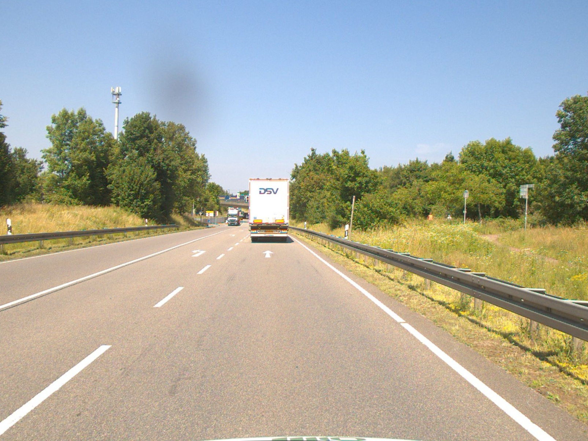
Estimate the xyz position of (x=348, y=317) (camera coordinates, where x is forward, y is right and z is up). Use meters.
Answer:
(9.18, 0.85, -1.43)

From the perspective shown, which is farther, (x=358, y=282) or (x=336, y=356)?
(x=358, y=282)

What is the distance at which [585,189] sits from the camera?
148ft

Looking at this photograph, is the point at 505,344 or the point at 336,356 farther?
the point at 505,344

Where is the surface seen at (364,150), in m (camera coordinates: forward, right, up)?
(56.54, 6.70, 6.37)

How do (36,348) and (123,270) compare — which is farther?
(123,270)

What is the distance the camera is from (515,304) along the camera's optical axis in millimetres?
7092

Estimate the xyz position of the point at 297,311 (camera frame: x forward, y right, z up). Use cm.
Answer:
(974, 6, -143)

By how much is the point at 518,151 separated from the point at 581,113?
19589 millimetres

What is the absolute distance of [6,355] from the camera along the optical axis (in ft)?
21.2

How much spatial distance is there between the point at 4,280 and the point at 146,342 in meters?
8.24

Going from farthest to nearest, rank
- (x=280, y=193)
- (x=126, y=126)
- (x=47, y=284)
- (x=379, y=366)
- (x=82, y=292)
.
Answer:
(x=126, y=126)
(x=280, y=193)
(x=47, y=284)
(x=82, y=292)
(x=379, y=366)

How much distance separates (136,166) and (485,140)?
38.9 meters

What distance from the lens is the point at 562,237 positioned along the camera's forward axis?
26.1 meters

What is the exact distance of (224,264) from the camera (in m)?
19.5

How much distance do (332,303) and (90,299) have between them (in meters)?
4.45

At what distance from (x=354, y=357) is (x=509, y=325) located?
2.56 metres

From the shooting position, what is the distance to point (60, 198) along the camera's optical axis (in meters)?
74.4

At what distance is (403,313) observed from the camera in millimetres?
9514

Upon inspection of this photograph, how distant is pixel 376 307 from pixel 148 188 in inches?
2366

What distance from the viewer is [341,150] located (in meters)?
57.0

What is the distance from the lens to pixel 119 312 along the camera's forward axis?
9.42 meters

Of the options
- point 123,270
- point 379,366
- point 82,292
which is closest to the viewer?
point 379,366
